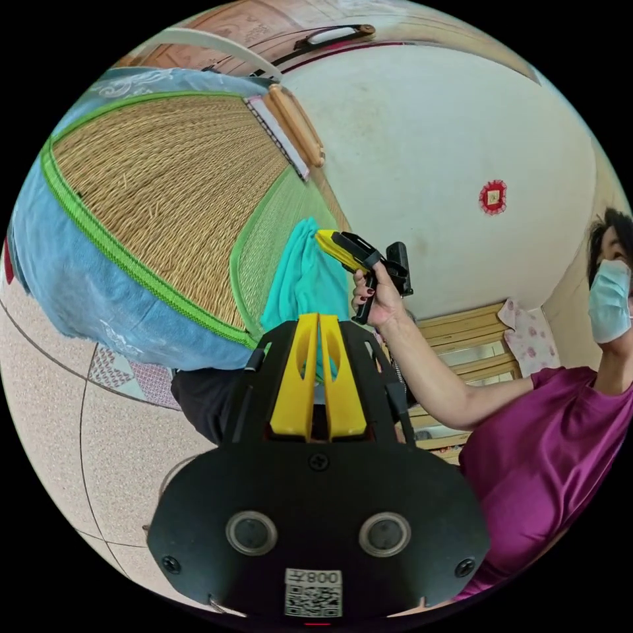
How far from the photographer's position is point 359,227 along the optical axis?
1876 mm

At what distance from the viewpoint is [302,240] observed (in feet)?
2.03

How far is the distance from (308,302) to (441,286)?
111.81 inches

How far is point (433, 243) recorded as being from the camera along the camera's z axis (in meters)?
1.90

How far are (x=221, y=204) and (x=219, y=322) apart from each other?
276 millimetres

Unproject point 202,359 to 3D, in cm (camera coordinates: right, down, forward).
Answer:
(-23.3, 7.5, 32.9)

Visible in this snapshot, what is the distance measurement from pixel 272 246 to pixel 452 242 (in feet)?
7.69

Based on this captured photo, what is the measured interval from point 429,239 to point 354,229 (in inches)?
36.48

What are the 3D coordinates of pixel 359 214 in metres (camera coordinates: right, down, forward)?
(0.427, -1.122, 1.740)

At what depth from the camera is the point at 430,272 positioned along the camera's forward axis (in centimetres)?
231.1

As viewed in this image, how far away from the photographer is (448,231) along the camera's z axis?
5.592 feet

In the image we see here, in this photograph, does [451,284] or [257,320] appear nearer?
[257,320]

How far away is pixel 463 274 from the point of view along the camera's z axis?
7.290 ft

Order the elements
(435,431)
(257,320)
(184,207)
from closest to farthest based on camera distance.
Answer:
(184,207)
(257,320)
(435,431)

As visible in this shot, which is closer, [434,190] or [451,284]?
[434,190]

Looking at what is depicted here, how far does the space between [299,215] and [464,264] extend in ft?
8.26

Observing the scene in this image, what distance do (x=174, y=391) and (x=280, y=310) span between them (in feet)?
2.52

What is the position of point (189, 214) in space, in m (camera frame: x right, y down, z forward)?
(-0.241, -0.200, 0.263)

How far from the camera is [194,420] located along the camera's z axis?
432 millimetres

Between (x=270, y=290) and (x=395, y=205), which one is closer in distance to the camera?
(x=270, y=290)

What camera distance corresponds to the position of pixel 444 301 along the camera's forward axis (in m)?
2.80

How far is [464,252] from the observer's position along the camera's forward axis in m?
1.89

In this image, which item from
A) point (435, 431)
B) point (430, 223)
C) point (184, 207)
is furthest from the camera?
point (435, 431)
